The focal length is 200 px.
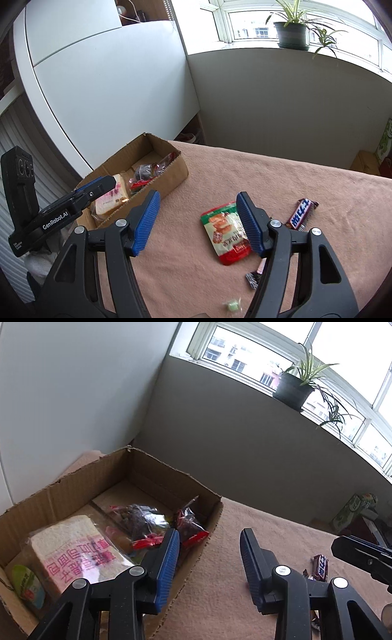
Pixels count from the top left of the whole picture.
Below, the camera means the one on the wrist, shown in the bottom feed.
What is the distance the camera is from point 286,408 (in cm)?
65.1

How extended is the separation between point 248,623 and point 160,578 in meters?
0.190

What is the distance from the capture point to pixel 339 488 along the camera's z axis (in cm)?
81.4

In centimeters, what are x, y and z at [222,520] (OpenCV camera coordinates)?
(4.3, 6.5, 32.1)

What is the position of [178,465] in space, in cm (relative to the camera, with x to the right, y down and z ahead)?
(-7.2, -6.2, 82.3)

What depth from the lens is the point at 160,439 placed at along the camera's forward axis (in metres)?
0.768

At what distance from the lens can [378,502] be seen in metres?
0.820

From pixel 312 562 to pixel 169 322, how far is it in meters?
0.716

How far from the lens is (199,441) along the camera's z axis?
0.757m

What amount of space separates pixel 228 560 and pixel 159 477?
6.08 inches

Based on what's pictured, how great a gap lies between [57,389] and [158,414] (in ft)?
1.771

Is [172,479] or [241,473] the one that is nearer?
[172,479]

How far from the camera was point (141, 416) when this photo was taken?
0.677 meters

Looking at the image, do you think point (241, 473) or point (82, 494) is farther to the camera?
point (241, 473)

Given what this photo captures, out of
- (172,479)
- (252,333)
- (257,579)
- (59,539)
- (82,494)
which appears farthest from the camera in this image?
(252,333)

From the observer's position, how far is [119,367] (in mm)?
340

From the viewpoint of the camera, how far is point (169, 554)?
0.090 metres
